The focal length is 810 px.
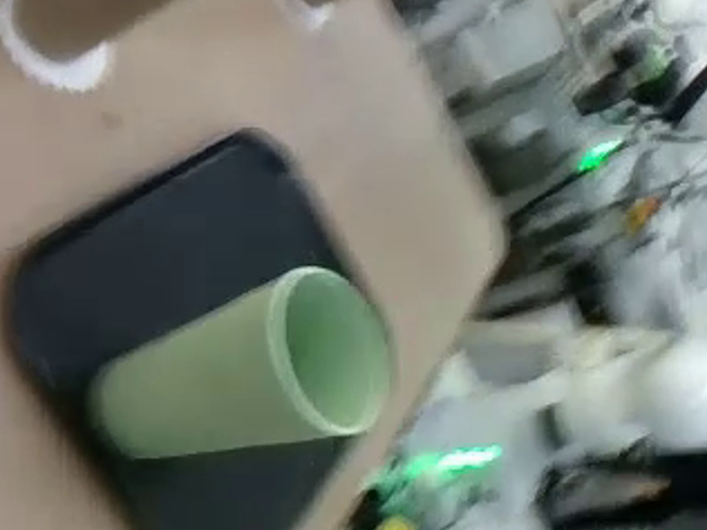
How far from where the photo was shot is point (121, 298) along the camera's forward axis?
0.509 meters

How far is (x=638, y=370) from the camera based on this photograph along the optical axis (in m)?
0.893

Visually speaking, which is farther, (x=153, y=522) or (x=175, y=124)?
(x=175, y=124)

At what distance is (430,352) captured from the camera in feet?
2.758

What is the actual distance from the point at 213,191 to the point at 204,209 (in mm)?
22

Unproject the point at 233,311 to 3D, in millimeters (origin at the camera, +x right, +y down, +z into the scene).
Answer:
(-60, 23, 406)

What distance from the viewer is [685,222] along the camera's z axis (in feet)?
8.572

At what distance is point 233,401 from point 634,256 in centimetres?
220.7

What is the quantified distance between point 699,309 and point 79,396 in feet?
7.815

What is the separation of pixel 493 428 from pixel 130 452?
0.616m

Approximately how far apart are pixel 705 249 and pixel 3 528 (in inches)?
104.88

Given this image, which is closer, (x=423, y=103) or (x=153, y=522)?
(x=153, y=522)

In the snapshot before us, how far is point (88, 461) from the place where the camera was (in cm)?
45.1

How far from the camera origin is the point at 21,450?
0.416 metres

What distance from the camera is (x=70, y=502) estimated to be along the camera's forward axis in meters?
0.432

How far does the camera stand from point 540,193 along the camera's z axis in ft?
7.480

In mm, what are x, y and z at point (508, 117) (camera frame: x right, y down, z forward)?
(473, -451, 2413)

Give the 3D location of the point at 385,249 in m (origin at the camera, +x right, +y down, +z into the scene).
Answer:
(0.033, -0.016, 0.820)

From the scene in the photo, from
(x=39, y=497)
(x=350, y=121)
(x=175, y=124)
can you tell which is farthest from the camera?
(x=350, y=121)

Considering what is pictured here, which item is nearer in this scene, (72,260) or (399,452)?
(72,260)

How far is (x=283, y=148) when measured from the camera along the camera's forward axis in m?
0.718

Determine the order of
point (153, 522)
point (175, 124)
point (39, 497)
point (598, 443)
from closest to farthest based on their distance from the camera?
point (39, 497) → point (153, 522) → point (175, 124) → point (598, 443)

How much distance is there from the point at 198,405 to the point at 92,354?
105 mm
